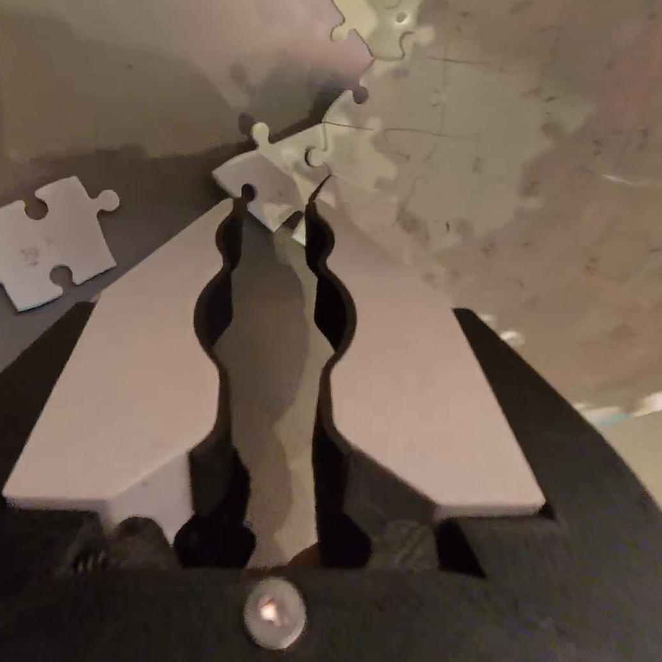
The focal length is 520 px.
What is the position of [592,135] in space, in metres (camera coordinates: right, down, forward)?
(0.068, -0.053, 0.140)

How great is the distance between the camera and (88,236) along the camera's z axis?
0.132 m

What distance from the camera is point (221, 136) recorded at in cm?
14.8

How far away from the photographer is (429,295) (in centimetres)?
10.1

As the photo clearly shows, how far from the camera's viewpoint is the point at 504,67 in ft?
0.460

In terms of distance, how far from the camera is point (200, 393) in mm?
78

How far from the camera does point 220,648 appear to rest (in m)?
0.051

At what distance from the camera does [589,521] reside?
2.75 inches

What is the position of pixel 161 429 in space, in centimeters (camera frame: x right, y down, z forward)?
(-2.4, 1.3, 7.2)

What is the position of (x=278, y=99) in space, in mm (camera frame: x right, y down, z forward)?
(-18, -75, 156)

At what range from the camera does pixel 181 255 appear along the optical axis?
0.340 ft

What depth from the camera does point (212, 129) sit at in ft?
0.482
